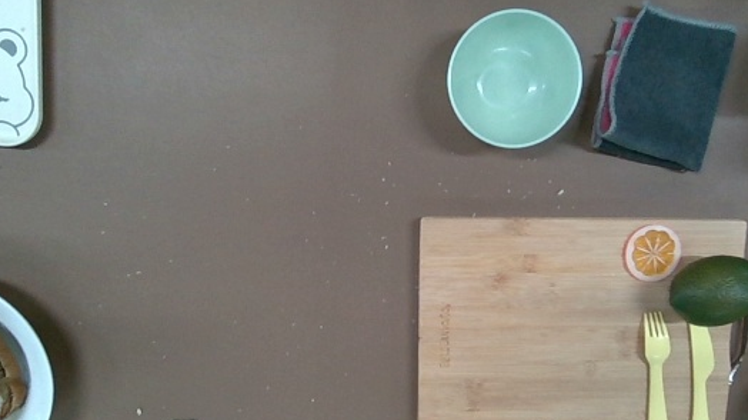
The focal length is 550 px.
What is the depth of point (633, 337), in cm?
56.6
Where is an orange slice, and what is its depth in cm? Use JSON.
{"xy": [651, 247], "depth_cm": 54.7}
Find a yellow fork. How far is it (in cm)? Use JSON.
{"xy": [654, 326], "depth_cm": 55.7}
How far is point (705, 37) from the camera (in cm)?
52.1
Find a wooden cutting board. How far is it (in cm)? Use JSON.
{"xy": [531, 305], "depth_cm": 56.0}
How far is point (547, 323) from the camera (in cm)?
56.3
